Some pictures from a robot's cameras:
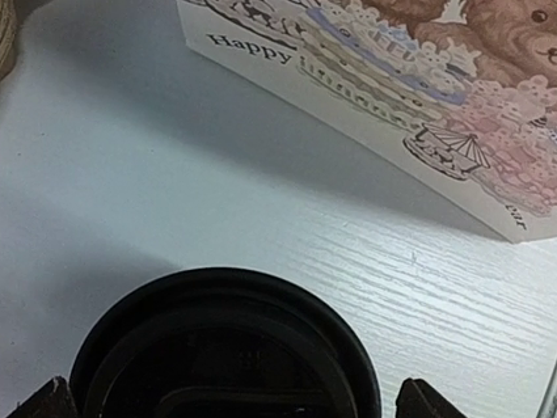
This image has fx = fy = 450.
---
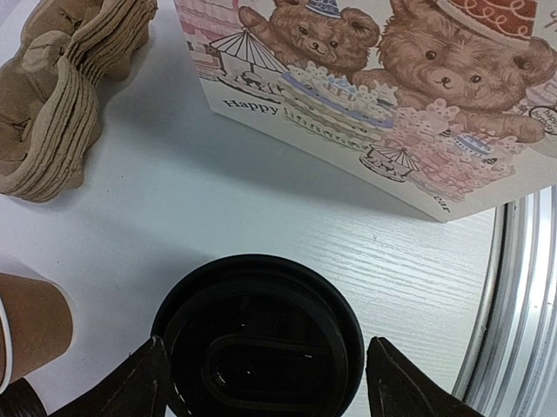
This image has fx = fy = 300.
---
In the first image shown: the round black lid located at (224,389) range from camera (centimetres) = 9.9
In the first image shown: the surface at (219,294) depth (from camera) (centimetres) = 11.1
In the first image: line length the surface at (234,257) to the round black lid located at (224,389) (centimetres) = 11.2
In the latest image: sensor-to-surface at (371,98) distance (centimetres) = 12.6
